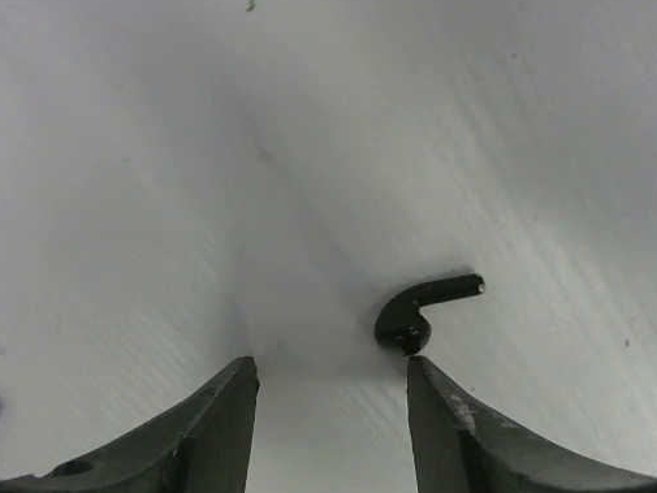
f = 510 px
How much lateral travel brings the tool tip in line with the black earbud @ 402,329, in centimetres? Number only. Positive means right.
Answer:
2.1
